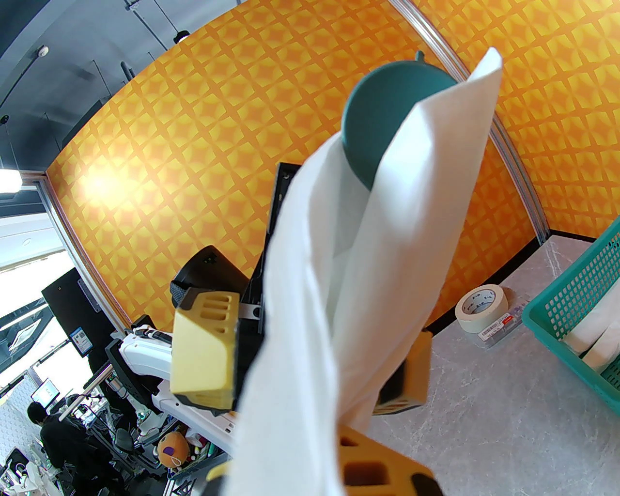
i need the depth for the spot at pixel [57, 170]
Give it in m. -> 0.604 m
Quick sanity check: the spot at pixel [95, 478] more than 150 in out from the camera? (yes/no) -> no
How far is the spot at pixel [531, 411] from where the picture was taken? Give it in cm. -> 35.0 cm
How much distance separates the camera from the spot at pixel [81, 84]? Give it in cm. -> 206.8 cm
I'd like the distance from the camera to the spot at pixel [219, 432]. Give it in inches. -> 16.2 in
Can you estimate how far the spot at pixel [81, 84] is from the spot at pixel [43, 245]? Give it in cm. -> 184.7 cm
